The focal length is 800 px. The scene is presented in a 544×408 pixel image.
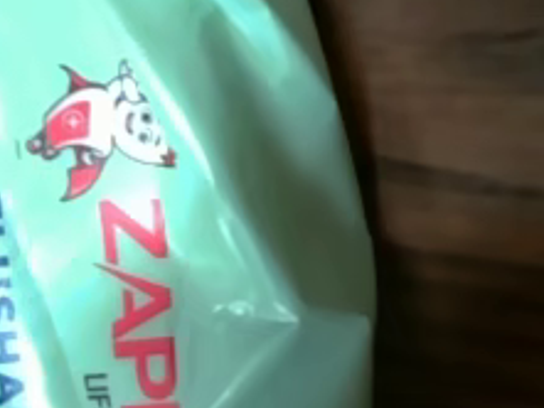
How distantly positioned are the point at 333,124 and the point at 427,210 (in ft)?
0.050

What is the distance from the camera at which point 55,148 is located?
81mm

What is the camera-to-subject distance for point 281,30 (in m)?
0.079

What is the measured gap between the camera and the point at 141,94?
7.8 cm

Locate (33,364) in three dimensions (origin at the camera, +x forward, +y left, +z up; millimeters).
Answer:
(85, 25, -17)

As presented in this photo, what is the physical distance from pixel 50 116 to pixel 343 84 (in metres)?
0.031

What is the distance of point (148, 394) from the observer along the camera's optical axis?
0.081 m

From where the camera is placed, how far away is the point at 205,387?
80 mm

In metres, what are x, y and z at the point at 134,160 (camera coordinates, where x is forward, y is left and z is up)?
(0.079, 0.013, 0.004)

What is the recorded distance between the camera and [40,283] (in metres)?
0.083

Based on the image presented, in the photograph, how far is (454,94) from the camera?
0.083 meters

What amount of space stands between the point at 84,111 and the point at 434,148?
0.118 ft

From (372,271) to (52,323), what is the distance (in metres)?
0.034

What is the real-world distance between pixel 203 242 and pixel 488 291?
0.032 metres

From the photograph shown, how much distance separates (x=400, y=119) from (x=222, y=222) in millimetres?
24

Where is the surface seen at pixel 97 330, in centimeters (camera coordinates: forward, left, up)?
(8.2, 1.8, -1.3)

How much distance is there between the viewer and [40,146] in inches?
3.22

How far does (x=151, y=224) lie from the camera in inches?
3.13
